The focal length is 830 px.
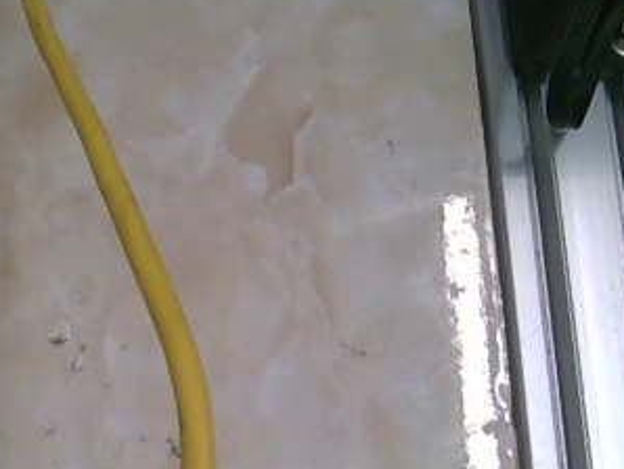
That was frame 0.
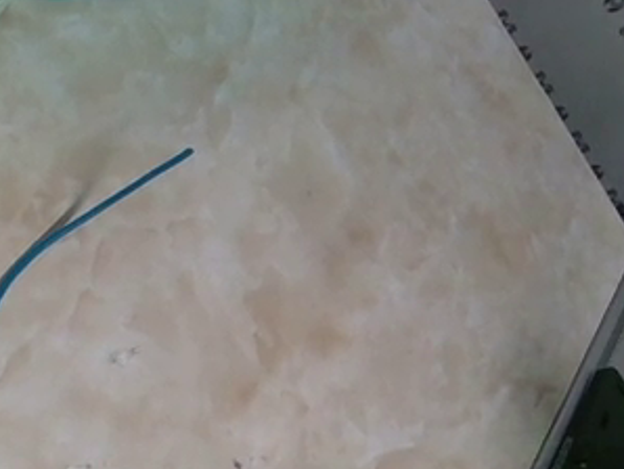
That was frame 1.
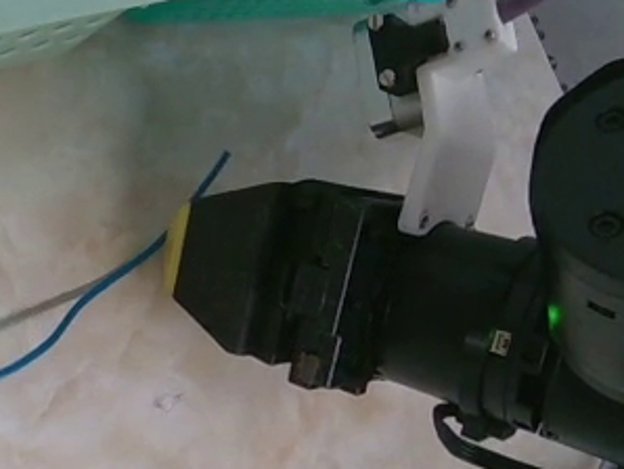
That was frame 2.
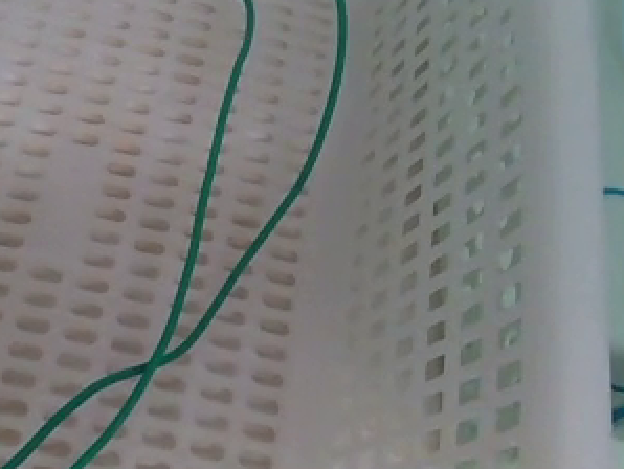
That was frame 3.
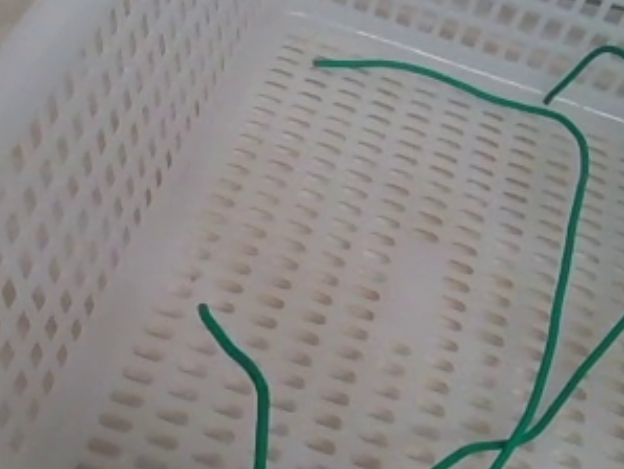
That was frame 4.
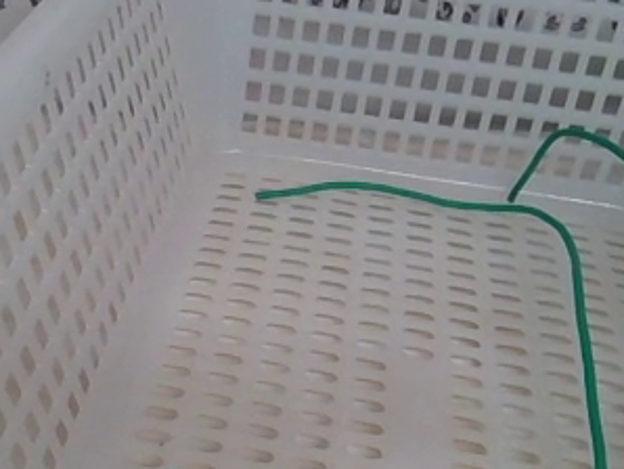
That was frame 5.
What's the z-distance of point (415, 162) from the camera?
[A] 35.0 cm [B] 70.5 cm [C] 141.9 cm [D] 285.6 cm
A
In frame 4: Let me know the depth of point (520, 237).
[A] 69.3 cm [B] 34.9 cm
B
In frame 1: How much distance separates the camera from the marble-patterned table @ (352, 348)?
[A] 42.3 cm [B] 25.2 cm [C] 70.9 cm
A
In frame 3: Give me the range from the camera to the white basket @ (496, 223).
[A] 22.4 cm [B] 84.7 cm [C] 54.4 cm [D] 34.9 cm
A
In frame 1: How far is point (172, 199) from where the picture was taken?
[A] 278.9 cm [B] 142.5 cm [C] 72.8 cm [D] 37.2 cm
D
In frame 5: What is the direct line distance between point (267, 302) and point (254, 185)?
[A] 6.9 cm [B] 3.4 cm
A
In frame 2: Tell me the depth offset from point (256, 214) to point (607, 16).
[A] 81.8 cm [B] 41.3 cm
B
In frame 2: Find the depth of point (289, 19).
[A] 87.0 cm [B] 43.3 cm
B
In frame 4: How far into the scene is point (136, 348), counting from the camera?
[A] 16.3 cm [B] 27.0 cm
B
